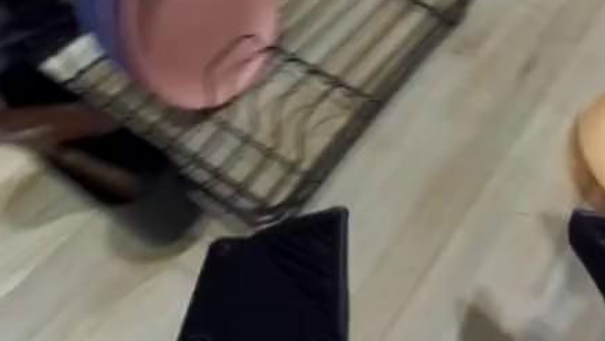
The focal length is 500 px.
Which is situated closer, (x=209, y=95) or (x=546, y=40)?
(x=209, y=95)

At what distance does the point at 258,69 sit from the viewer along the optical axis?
53.8cm

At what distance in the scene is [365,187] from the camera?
476 millimetres

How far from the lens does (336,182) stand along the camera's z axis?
18.87 inches

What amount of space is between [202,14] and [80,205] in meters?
0.208

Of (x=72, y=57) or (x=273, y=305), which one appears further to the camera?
(x=72, y=57)

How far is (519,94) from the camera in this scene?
1.741 ft

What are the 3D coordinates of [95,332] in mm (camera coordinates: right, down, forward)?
(-164, 129, 414)

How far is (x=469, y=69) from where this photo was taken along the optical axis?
549 mm

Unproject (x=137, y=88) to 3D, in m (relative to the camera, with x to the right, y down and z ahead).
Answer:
(-0.168, -0.084, 0.536)

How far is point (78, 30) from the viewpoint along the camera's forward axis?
0.578 m

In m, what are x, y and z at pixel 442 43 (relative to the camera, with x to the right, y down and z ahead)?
(0.163, -0.148, 0.571)

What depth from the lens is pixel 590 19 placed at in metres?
0.588

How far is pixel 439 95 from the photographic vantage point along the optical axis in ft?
1.743

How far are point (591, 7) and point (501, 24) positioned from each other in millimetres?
127

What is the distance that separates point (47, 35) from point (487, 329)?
53.9cm

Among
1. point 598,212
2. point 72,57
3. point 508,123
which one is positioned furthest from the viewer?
point 72,57

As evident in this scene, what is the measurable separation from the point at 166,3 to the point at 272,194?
0.626ft

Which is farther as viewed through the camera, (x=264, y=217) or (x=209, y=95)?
(x=209, y=95)

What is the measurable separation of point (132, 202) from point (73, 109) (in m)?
0.096

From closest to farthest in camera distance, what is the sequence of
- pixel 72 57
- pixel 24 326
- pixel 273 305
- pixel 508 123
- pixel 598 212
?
pixel 273 305 < pixel 24 326 < pixel 598 212 < pixel 508 123 < pixel 72 57

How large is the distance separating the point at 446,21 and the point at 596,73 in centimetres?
18.1

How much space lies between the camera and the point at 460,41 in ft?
1.875
